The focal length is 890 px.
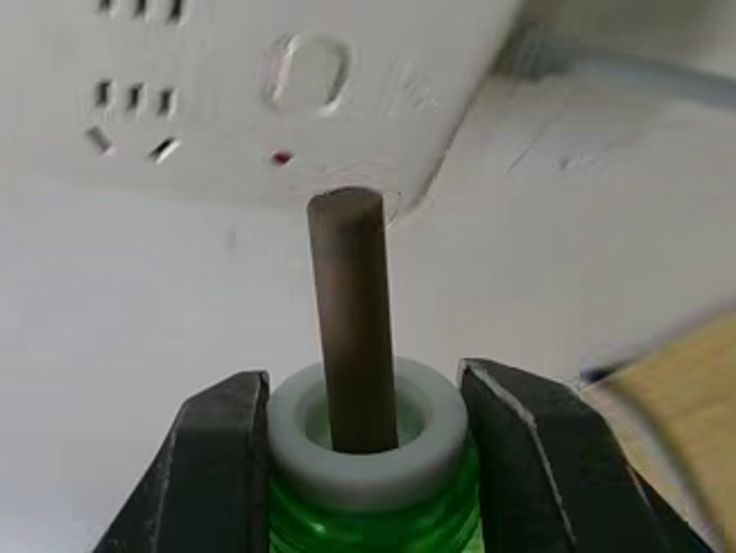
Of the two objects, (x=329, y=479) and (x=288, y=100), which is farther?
(x=288, y=100)

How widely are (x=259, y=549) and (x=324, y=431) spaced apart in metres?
0.027

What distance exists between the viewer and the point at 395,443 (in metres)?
0.093

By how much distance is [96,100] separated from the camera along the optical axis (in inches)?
6.78

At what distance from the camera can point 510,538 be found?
3.29 inches

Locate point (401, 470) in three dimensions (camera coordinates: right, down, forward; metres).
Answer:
(0.003, 0.019, 0.085)

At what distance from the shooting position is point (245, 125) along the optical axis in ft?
0.596

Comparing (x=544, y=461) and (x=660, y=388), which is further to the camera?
(x=660, y=388)

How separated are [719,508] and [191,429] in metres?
0.308

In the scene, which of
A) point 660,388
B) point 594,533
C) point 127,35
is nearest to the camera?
point 594,533

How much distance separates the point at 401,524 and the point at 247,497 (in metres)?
0.022

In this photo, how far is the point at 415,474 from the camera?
85 millimetres

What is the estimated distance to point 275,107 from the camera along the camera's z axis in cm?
17.8

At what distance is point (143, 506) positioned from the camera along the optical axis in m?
0.071

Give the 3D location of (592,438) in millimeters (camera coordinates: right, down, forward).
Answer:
(20, 15, 80)

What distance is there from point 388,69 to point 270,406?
9.9 centimetres

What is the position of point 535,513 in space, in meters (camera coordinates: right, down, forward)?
(0.014, 0.021, 0.077)

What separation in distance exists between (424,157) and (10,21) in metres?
0.088

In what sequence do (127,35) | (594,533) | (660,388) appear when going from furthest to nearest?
(660,388), (127,35), (594,533)

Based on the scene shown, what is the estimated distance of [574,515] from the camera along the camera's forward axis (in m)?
0.070

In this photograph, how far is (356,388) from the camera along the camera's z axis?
0.291 ft

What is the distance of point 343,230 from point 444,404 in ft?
0.073

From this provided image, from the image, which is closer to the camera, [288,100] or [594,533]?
[594,533]
